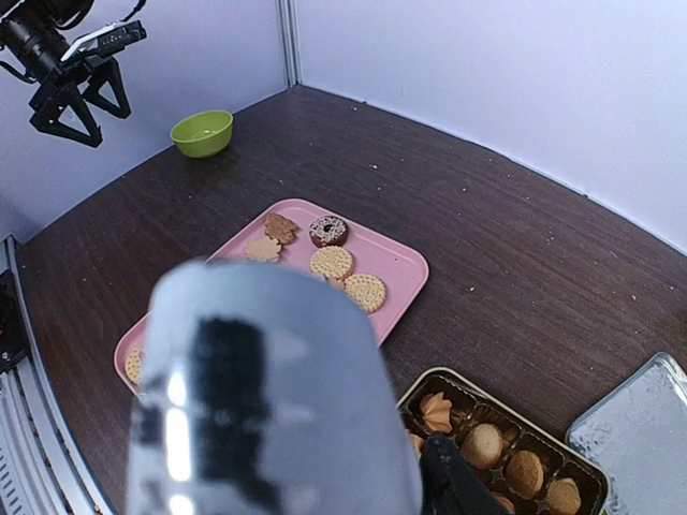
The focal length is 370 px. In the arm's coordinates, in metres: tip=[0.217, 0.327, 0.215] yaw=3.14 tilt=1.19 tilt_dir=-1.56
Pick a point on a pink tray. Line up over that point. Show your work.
Pink tray: pixel (402, 267)
Going straight down, the gripper lands at: (354, 450)
Offset right in the picture ≈ 0.047 m
Offset up in the picture ≈ 0.244 m
Picture right, in the arm's axes = (cos(yaw), sin(yaw)) = (cos(3.14), sin(3.14)) = (-1.000, 0.002)
Picture up, in the arm's axes = (-sin(yaw), cos(yaw)) = (-0.002, -1.000)
Move = offset right × picture right + offset up × picture up = 0.047 × (-1.000, 0.002) + 0.244 × (-0.002, -1.000) = (-0.047, -0.244) m
Target = tip + move = (0.217, 0.327) + (-0.047, -0.244) = (0.170, 0.083) m
Distance to move = √((-0.047)² + (-0.244)²) = 0.248 m
Lined up to begin with (within 0.02 m)? 0.248 ≥ 0.02, so no
